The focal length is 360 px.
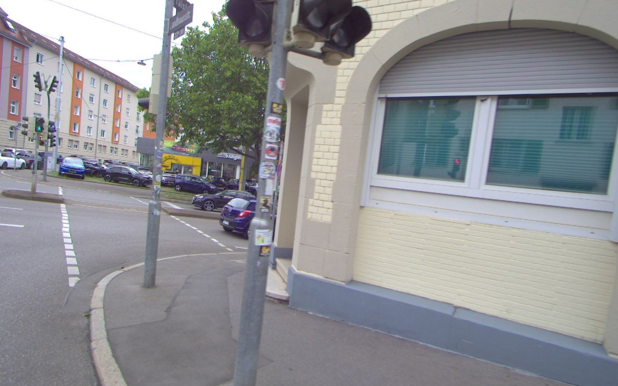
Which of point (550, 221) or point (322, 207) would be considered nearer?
point (550, 221)

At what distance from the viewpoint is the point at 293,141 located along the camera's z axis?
18.4ft

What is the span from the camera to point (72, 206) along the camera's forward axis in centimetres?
1384

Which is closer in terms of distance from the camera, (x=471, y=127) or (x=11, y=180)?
(x=471, y=127)

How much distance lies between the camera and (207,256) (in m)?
9.17

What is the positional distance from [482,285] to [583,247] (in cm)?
87

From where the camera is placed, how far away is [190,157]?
141ft

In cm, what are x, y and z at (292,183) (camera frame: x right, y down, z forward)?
(-26, -14, 578)

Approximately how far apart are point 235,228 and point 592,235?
1090cm

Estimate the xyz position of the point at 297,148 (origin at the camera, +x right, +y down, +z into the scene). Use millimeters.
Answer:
(-196, -671, 5765)

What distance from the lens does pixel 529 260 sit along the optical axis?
3.44 meters

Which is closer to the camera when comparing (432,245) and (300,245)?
(432,245)

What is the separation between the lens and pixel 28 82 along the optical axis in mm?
49096

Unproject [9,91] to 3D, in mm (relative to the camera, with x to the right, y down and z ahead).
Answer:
(-38824, -12613, 46197)

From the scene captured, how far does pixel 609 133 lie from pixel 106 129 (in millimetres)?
76688

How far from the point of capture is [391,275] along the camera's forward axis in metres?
4.04

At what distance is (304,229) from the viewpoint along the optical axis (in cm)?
435

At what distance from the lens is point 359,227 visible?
14.0 feet

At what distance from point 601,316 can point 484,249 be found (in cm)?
102

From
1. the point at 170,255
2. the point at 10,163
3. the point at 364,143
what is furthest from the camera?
the point at 10,163

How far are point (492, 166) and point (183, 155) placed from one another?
4309 cm

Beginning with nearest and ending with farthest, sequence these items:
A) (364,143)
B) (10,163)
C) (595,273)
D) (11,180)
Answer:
(595,273) < (364,143) < (11,180) < (10,163)

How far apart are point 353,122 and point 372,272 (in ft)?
5.35
